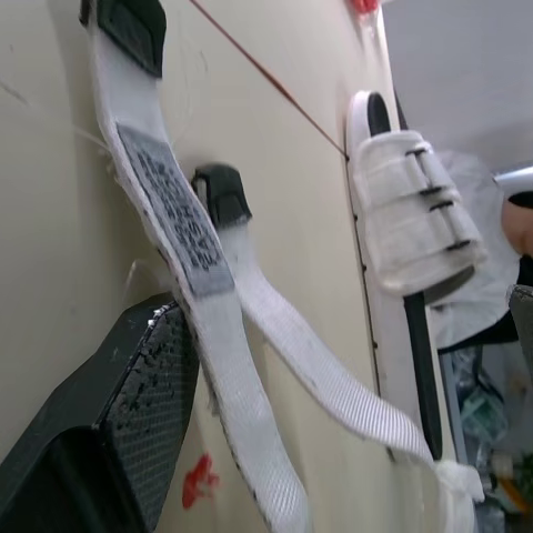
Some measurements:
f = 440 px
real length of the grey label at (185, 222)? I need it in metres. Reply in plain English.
The actual length of the grey label at (185, 222) is close to 0.038 metres.

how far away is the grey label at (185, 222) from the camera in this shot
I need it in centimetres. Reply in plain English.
Looking through the camera, the grey label at (185, 222) is about 9.0 centimetres away.

